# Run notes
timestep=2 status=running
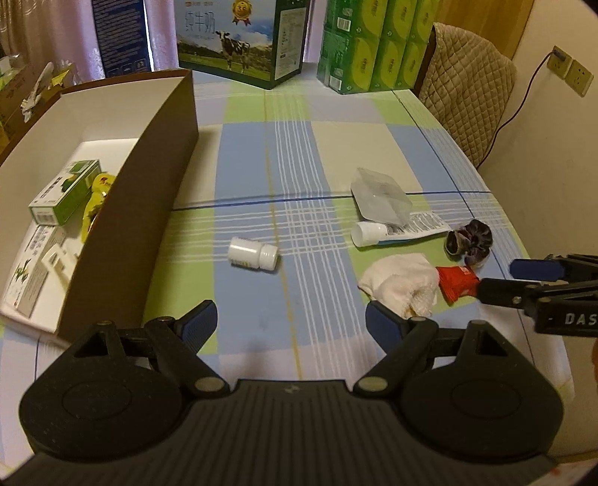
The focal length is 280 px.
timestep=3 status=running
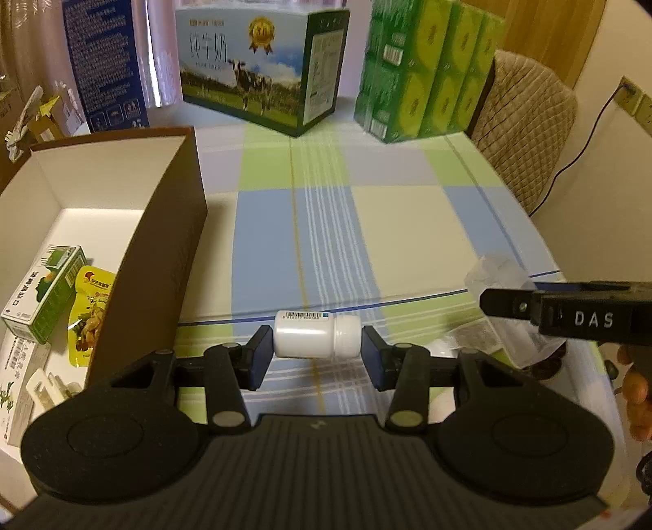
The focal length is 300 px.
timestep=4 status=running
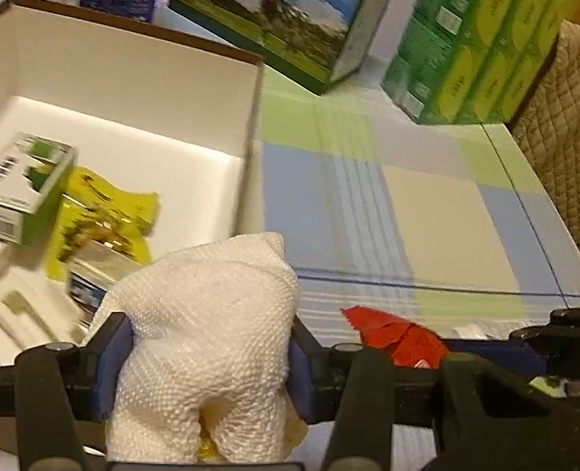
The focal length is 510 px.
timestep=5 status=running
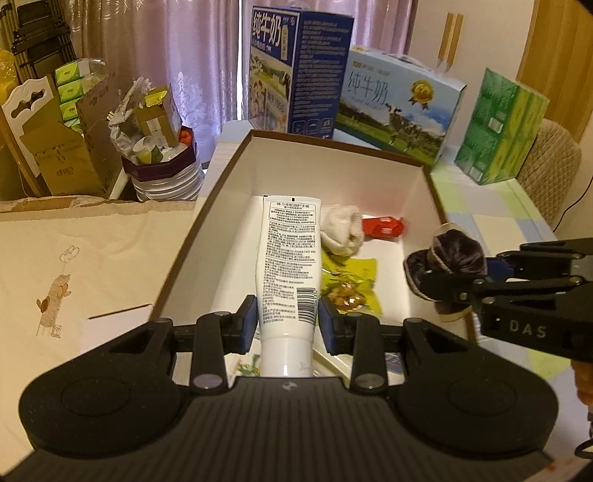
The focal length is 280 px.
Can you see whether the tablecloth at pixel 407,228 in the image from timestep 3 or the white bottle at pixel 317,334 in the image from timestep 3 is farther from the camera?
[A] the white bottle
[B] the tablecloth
B
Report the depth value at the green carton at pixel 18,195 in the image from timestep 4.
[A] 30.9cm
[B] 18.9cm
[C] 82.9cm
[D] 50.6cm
A
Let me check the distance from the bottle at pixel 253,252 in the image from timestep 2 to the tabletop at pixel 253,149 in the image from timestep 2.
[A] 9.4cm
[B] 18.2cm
B
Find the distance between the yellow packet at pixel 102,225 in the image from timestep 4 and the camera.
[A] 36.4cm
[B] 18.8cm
A
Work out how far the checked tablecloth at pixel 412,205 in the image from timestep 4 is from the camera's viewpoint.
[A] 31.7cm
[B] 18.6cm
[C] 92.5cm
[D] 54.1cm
D
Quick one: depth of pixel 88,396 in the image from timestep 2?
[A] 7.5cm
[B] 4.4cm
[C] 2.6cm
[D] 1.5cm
B
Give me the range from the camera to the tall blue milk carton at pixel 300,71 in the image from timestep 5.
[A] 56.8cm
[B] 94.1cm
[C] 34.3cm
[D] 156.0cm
C
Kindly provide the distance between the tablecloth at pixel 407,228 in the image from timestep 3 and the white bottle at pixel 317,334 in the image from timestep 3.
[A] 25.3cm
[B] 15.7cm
A
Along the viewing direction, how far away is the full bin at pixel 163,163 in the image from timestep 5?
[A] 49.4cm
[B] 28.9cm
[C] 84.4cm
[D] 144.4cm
C
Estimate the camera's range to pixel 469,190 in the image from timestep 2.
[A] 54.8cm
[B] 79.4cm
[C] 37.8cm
C
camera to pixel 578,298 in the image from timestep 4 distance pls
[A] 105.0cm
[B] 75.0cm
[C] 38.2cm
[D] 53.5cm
D
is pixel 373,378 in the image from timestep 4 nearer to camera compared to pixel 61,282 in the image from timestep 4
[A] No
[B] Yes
B
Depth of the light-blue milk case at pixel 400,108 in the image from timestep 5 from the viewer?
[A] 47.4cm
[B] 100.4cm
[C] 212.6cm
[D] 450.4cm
A
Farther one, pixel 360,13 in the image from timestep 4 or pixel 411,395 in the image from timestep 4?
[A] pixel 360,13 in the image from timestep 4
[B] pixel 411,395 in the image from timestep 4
A
